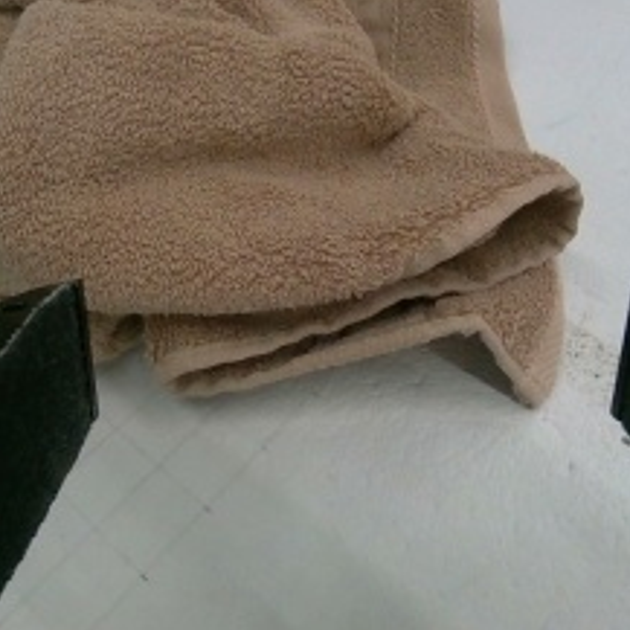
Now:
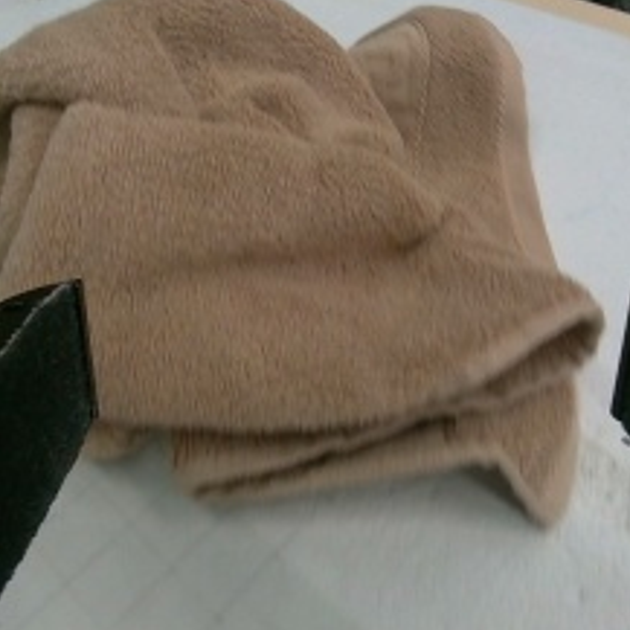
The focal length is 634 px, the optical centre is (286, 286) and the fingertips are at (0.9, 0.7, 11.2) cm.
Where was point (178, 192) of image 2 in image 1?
[142, 81]
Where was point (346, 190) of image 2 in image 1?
[314, 78]
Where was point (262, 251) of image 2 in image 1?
[232, 142]
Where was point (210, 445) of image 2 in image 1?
[189, 335]
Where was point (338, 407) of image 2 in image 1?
[314, 282]
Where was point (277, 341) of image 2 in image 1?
[250, 224]
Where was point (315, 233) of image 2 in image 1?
[284, 123]
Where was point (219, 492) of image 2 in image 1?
[202, 383]
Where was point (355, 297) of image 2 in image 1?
[329, 187]
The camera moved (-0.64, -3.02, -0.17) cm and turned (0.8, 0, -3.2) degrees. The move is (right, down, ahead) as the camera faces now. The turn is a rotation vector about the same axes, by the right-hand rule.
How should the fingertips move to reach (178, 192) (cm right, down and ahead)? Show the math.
In image 1: (142, 81)
Lens distortion: small
With the camera's turn undone = (142, 81) rotated by (-0.8, 0, 3.2) degrees = (154, 83)
Parallax in y = 83 − 192 = -109 px
Pixels from centre = 83 − 286 = -203 px
Depth = (focal length × move down − pixels from centre × move ahead) ÷ parallax = (634 × (-3.02) − (-203) × (-0.17)) ÷ (-109) = (-1914.68 − 34.51) ÷ (-109) = -1949.19 ÷ (-109) = 17.9 cm
Right of the camera = (x − centre x) × depth ÷ focal length = (178 − 286) × 17.9 ÷ 634 = -3.0 cm
Down from the camera = (y − centre y) × depth ÷ focal length = (192 − 286) × 17.9 ÷ 634 = -2.7 cm
Offset = (right, down, depth) − fingertips = (-3.0, -2.7, 17.9) − (0.9, 0.7, 11.2) = (-3.9, -3.4, 6.7) cm
If I closed now, would that point be between the fingertips? no
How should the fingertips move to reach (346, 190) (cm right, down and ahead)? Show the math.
In image 1: (314, 78)
Lens distortion: small
With the camera's turn undone = (314, 78) rotated by (-0.8, 0, 3.2) degrees = (325, 90)
Parallax in y = 90 − 190 = -100 px
Pixels from centre = 90 − 286 = -196 px
Depth = (focal length × move down − pixels from centre × move ahead) ÷ parallax = (634 × (-3.02) − (-196) × (-0.17)) ÷ (-100) = (-1914.68 − 33.32) ÷ (-100) = -1948 ÷ (-100) = 19.5 cm
Right of the camera = (x − centre x) × depth ÷ focal length = (346 − 286) × 19.5 ÷ 634 = 1.8 cm
Down from the camera = (y − centre y) × depth ÷ focal length = (190 − 286) × 19.5 ÷ 634 = -3.0 cm
Offset = (right, down, depth) − fingertips = (1.8, -3.0, 19.5) − (0.9, 0.7, 11.2) = (0.9, -3.7, 8.3) cm
If I closed now, would that point be between the fingertips? no
